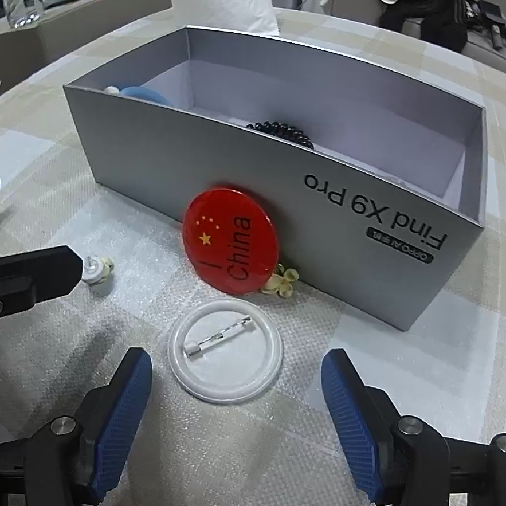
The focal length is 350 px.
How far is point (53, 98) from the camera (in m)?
0.265
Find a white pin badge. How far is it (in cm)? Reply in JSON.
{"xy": [227, 350], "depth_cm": 12.8}
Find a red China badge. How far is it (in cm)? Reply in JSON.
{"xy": [230, 239], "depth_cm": 13.1}
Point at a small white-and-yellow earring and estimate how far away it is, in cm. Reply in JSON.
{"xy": [97, 268], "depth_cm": 14.0}
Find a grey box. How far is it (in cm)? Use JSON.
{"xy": [343, 232], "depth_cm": 11.3}
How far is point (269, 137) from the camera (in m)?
0.102
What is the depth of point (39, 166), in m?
0.202
